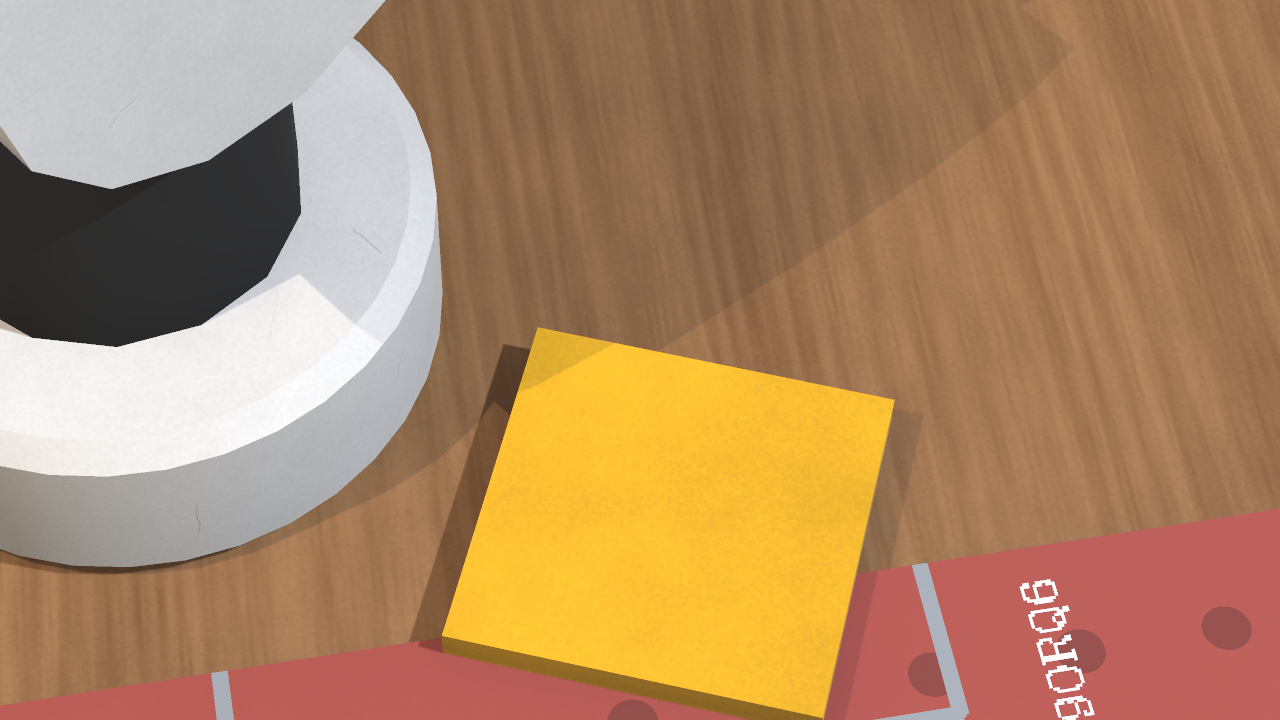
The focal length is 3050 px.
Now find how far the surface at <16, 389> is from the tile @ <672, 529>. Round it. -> about 11 centimeters
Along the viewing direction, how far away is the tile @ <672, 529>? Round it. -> about 49 centimeters
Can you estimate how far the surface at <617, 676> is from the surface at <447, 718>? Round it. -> about 3 centimeters
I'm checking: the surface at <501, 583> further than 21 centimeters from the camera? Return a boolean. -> true
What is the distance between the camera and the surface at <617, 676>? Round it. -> about 47 centimeters
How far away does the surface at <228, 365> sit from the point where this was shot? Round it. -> about 47 centimeters
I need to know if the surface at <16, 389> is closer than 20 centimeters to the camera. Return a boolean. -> false
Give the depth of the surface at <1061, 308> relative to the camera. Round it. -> about 52 centimeters
